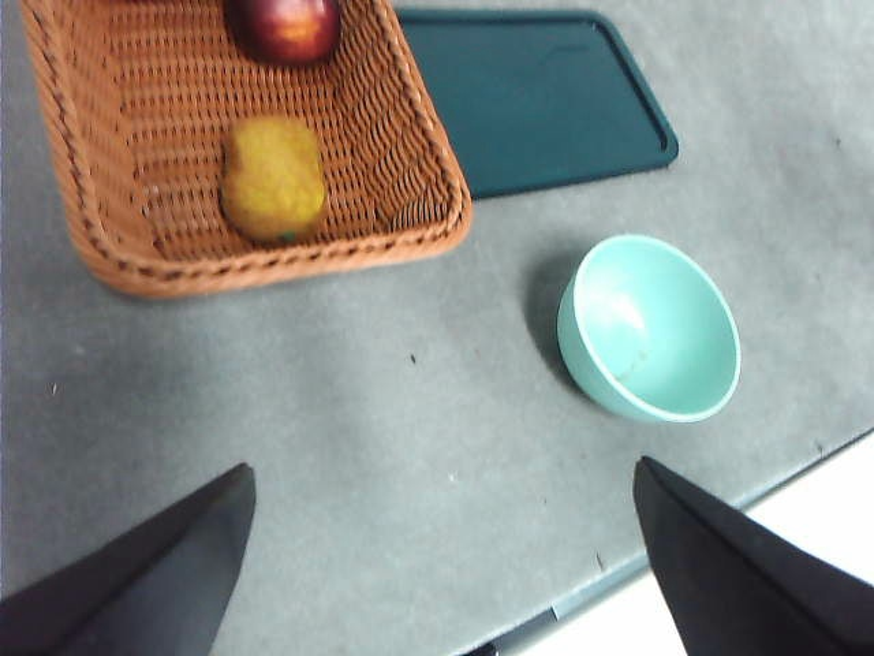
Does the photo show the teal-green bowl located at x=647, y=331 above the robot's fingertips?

Yes.

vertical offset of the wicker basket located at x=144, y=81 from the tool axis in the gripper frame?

3.1 in up.

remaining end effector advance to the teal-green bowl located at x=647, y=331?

About 12.3 in along the axis.

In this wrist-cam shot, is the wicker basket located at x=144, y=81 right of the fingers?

No

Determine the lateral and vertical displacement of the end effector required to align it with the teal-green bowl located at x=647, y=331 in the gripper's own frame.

The gripper should go 5.6 in right and 3.4 in down.

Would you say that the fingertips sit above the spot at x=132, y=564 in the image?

Yes.

